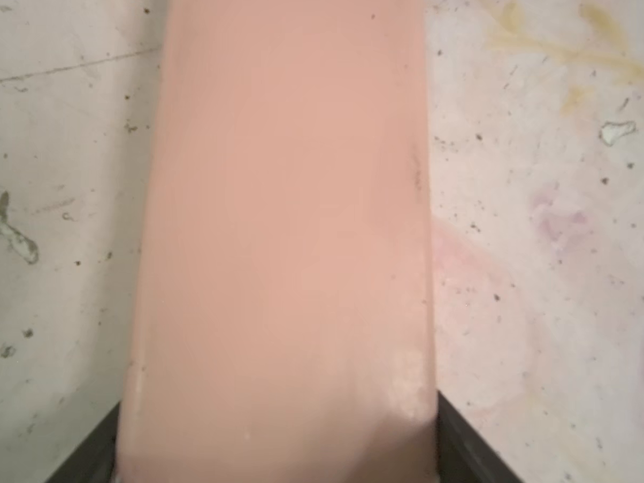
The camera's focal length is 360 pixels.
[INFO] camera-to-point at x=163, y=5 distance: 11.3 cm.
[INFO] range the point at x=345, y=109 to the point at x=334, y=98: 0.4 cm.
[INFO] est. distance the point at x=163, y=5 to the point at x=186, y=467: 12.8 cm.
